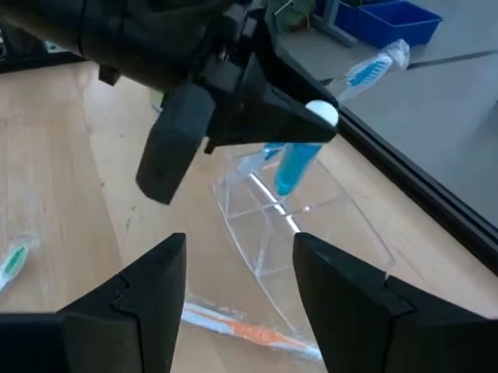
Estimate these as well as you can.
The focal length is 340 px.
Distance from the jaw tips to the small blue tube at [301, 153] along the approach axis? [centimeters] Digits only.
13.5
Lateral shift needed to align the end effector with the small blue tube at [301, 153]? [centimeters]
5.6 to the right
